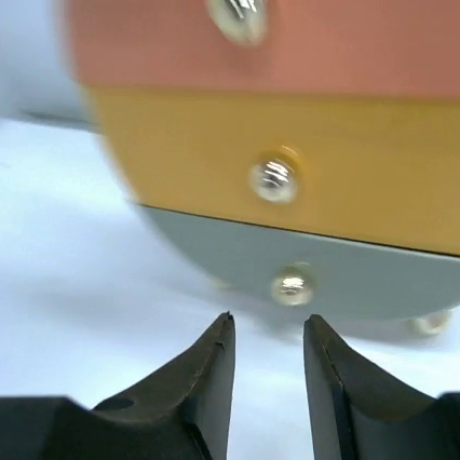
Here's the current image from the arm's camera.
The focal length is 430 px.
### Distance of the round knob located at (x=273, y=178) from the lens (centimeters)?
19.2

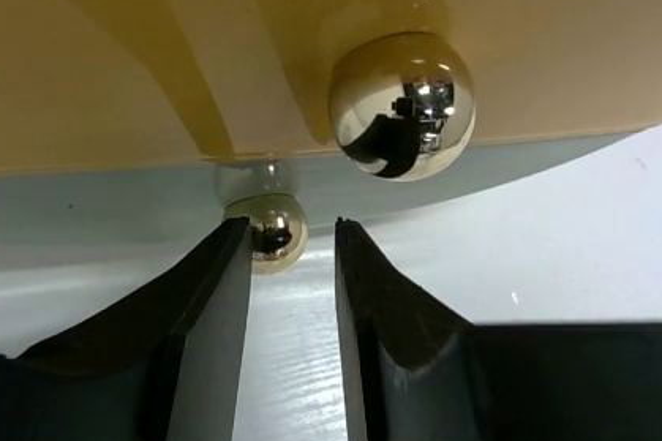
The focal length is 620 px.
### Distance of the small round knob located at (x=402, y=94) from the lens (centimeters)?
8.6

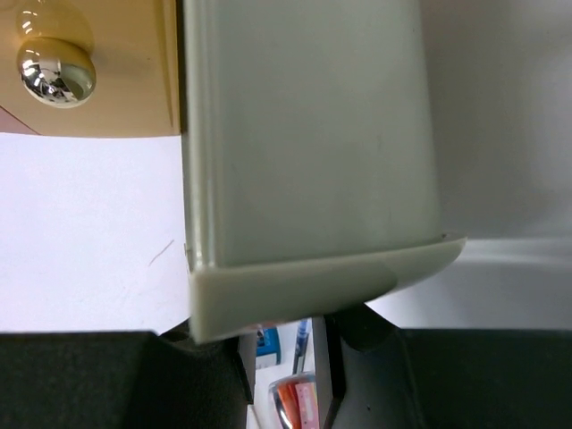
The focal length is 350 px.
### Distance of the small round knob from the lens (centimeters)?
11.8

